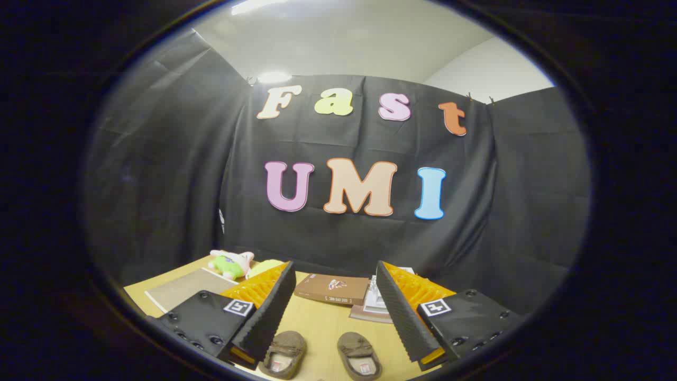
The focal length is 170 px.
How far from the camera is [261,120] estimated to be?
957mm

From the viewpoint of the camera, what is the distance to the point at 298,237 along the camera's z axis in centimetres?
92.8

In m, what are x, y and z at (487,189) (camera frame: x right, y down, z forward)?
(0.860, -0.056, 0.756)

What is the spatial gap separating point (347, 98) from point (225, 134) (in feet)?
2.613

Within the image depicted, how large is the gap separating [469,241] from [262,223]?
1.242 metres

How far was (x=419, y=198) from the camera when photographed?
84.4cm

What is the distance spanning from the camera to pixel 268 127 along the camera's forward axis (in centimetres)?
94.9

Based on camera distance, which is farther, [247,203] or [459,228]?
[247,203]

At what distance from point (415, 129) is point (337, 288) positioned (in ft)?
3.203

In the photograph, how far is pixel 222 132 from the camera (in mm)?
816

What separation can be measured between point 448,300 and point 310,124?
1.045m

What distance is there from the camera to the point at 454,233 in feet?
2.590

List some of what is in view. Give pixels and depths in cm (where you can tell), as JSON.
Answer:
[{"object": "grey mat", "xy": [182, 288]}, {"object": "brown book", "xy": [332, 289], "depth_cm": 54.8}, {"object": "wooden table", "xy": [322, 323], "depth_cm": 40.1}]

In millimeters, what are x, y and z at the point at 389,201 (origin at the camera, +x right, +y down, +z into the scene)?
(242, 26, 866)

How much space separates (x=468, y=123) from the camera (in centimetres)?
80.1

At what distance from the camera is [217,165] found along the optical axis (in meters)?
0.851
